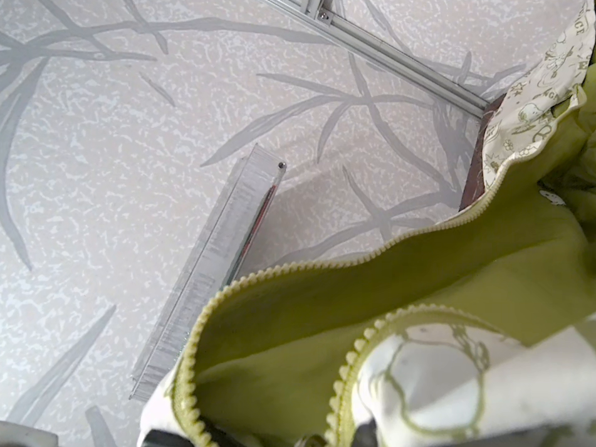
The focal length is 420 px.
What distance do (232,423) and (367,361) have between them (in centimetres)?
6.4

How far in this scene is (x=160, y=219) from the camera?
28.61 inches

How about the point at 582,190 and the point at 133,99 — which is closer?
the point at 582,190

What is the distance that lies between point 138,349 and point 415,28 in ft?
2.219

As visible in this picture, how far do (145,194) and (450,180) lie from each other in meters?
0.558

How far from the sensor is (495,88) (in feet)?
2.542

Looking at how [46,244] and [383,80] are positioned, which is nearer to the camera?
[46,244]

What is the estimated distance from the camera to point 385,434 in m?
0.080

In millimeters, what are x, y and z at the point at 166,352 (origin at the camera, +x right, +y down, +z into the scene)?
(-165, 157, 610)

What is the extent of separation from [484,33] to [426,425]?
751 millimetres

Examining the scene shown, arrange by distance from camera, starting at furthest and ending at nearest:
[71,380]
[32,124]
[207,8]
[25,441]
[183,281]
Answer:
[207,8] > [32,124] > [71,380] > [183,281] > [25,441]

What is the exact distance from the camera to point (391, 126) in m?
0.815

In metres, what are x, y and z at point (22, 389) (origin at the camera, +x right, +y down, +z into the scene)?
(-0.362, 0.208, 0.666)

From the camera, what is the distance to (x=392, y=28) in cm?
76.0

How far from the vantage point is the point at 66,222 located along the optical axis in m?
0.706

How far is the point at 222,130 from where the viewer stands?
2.504ft

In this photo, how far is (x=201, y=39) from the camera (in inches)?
30.70

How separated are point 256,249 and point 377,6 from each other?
45.6cm

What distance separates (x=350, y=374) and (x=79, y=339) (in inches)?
26.60

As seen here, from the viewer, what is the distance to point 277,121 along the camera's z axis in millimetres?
779

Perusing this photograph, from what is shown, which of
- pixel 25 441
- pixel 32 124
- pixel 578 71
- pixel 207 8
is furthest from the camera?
pixel 207 8

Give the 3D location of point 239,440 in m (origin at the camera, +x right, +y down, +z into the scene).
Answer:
(-0.017, 0.063, 0.141)

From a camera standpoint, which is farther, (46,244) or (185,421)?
(46,244)
